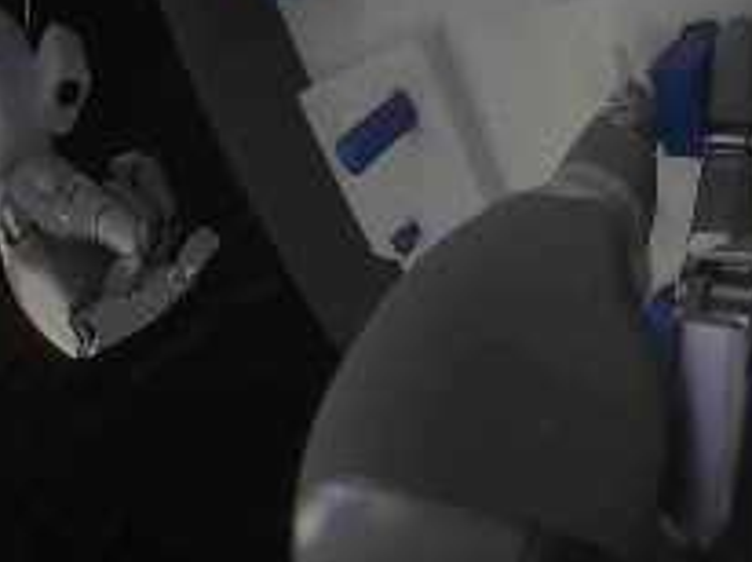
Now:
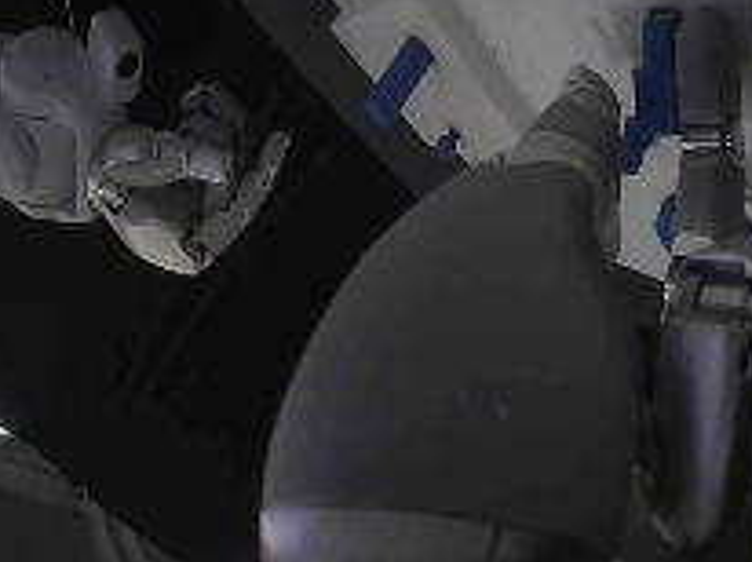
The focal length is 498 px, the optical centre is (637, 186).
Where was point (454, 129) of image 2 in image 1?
[415, 223]
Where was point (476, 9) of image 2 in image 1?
[476, 66]
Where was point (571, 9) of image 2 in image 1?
[596, 37]
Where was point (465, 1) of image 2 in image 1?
[465, 57]
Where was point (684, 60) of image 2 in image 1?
[727, 52]
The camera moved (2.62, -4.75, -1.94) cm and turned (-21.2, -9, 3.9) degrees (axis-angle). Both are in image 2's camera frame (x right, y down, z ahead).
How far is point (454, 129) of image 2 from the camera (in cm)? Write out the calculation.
In image 1: (415, 223)
Lens distortion: too large to triangulate
Depth ~ 28.5 cm
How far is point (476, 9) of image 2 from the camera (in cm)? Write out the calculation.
In image 1: (476, 66)
Lens distortion: too large to triangulate
Depth ~ 20.1 cm
